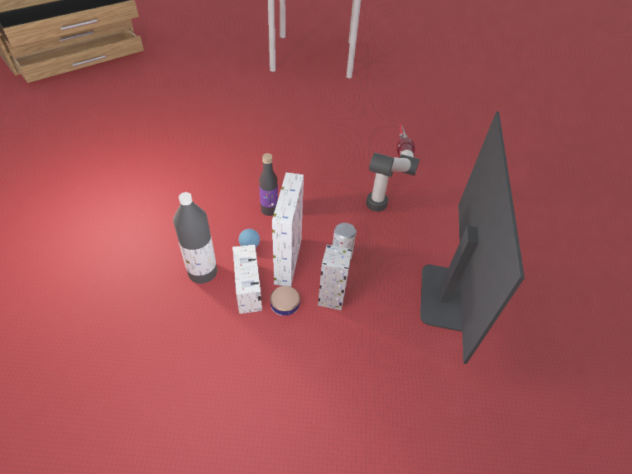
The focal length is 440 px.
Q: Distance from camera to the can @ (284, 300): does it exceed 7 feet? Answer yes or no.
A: No
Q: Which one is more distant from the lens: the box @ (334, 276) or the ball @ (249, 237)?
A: The ball
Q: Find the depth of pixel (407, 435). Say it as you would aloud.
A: Three feet
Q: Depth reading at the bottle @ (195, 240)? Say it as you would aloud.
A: Four feet
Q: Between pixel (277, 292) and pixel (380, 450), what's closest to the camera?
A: Pixel (380, 450)
